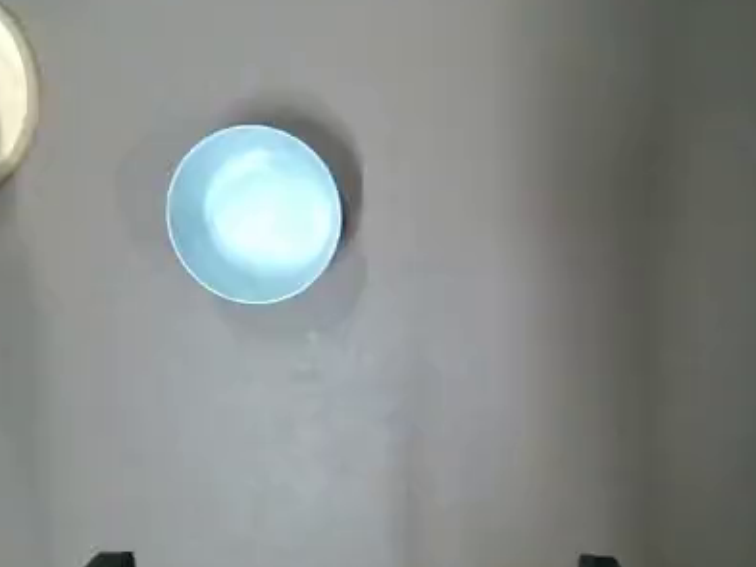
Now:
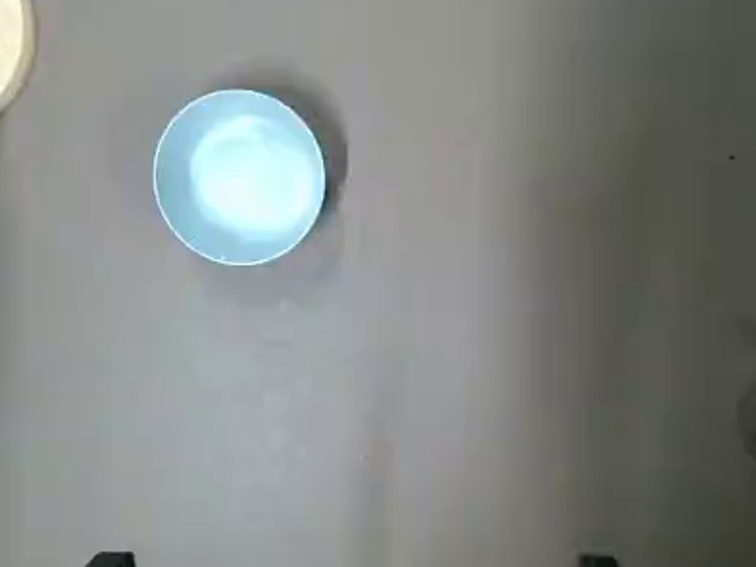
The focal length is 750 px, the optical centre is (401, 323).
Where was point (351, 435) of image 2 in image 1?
[390, 465]
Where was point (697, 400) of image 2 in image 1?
[749, 401]
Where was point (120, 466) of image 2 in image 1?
[161, 513]
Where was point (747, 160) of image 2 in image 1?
out of view
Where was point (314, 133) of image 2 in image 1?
[325, 161]
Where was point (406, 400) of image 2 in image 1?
[445, 425]
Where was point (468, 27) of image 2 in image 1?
[474, 37]
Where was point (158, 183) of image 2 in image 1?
[173, 227]
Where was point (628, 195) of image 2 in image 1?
[657, 193]
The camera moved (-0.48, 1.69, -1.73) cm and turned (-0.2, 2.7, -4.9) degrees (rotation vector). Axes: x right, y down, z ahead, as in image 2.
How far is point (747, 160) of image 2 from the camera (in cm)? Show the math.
Same point in image 1: out of view, so can't triangulate
Estimated depth ≈ 54.6 cm
